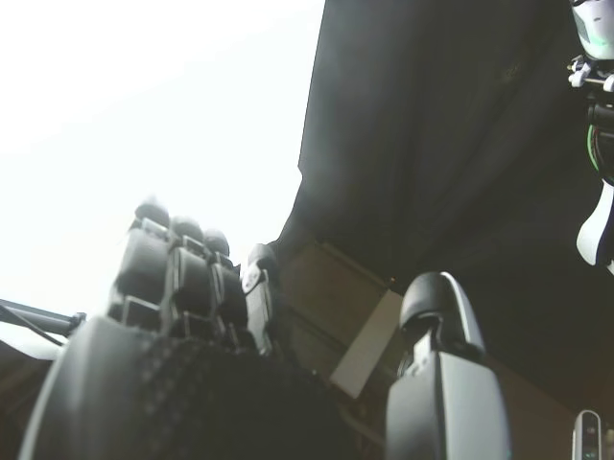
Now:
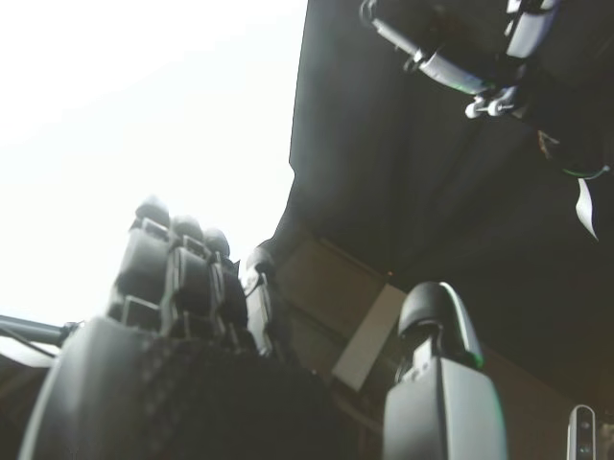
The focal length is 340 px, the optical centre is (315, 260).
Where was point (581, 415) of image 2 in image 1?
[587, 420]
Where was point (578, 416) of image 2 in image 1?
[584, 421]
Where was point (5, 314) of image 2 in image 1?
[17, 302]
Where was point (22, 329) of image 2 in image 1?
[33, 317]
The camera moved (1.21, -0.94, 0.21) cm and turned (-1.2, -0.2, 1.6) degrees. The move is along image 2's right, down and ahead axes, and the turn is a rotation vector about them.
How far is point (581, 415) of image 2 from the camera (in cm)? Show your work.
Match in image 1: (587, 420)
Lens distortion: too large to triangulate
Depth ≈ 34.5 cm
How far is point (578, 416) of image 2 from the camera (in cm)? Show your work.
Match in image 1: (584, 421)
Lens distortion: too large to triangulate
Depth ≈ 34.6 cm
